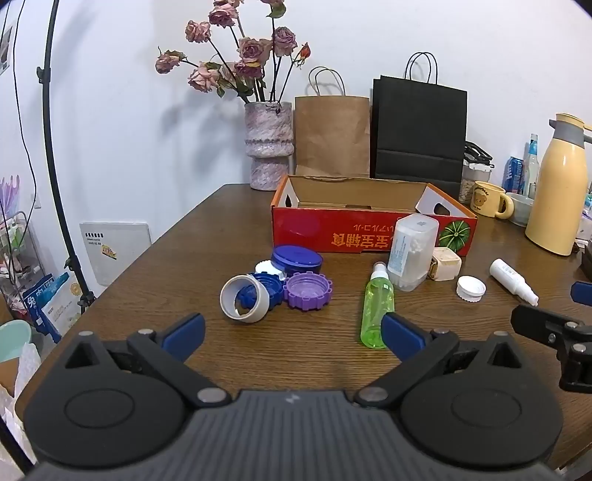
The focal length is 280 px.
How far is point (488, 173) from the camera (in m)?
0.633
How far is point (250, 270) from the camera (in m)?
0.368
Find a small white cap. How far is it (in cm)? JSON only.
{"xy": [267, 266], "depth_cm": 34.2}
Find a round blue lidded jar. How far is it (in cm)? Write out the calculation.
Location: (297, 259)
Edges: (271, 261), (322, 261)
Apparent size = 322 - 271 = 51 px
True size ~ 6.4 cm
Distance = focal length * true size / apparent size = 280 * 6.4 / 51 = 35.1 cm
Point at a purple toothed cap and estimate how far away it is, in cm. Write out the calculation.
Location: (308, 291)
Edges: (284, 291), (331, 291)
Apparent size = 331 - 284 = 47 px
True size ~ 5.1 cm
Distance = focal length * true size / apparent size = 280 * 5.1 / 47 = 30.4 cm
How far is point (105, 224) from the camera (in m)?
0.955
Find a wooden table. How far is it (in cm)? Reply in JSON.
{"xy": [207, 237], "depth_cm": 46.5}
